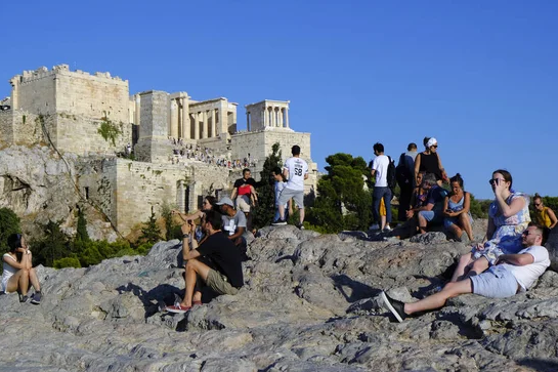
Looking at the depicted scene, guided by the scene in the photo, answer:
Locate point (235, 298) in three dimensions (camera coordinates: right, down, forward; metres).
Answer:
(-0.47, 1.22, 10.36)

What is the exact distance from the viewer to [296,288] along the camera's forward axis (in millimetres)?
10837

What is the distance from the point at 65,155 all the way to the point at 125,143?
176 inches

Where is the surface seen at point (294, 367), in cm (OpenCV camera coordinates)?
(12, 147, 774)

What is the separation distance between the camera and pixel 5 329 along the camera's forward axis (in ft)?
34.6

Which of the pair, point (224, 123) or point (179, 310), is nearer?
point (179, 310)

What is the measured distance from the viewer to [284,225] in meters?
14.4

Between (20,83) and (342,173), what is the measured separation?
1869cm

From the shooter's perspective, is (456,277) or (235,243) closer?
(456,277)

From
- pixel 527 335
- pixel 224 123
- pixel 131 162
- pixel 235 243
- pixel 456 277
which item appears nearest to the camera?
pixel 527 335

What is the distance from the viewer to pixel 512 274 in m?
8.89

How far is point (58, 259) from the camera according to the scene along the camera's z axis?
40590 millimetres

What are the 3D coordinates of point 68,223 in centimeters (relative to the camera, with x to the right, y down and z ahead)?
(-1026, 184, 4645)

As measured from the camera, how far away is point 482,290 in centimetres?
871

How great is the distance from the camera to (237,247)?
11353 millimetres

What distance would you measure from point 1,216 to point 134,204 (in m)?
6.38

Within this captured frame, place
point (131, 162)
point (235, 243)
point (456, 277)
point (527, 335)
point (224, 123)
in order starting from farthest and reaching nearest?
point (224, 123)
point (131, 162)
point (235, 243)
point (456, 277)
point (527, 335)

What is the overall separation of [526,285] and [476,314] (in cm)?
103

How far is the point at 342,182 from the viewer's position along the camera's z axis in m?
52.8

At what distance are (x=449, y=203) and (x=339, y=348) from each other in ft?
14.4

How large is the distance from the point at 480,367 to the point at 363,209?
41.5m

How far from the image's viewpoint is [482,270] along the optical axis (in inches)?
363

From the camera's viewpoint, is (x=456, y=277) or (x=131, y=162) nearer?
(x=456, y=277)
